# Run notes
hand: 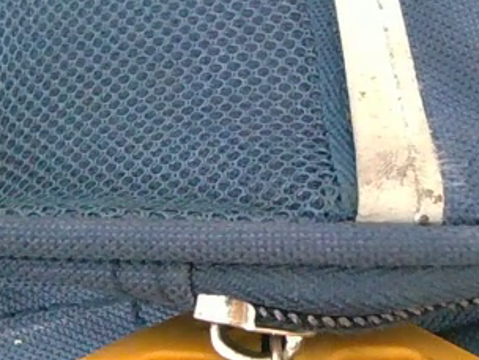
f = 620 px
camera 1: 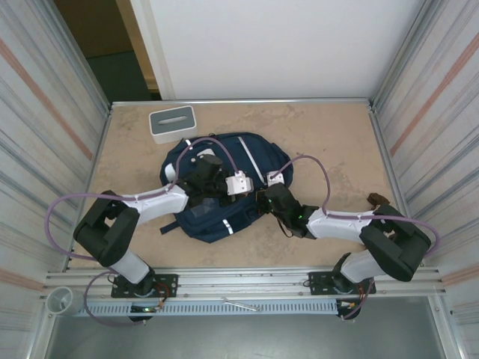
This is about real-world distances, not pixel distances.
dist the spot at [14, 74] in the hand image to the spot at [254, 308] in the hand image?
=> Looks like 53 mm.
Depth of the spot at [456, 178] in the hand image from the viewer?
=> It's about 74 mm away.
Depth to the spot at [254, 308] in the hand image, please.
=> It's 74 mm away.
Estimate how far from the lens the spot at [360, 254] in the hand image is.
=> Looks like 70 mm.
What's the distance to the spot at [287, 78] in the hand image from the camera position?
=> Its depth is about 84 mm.
